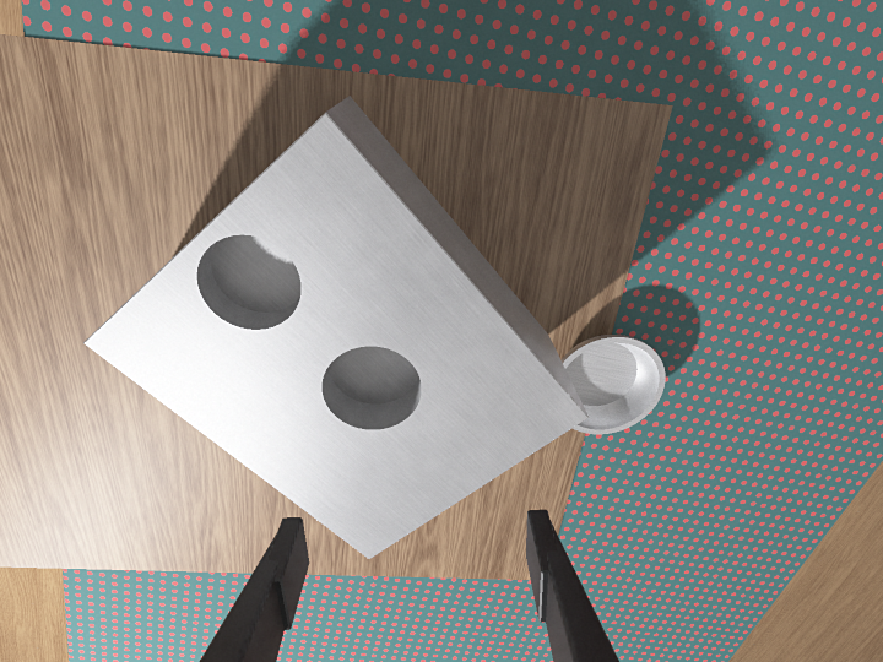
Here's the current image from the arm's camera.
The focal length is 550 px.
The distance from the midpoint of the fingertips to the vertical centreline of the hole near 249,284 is 8 centimeters.
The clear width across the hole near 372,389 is 4 centimeters.
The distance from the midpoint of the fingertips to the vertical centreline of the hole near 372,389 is 2 centimeters.
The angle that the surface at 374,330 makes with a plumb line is 90°.
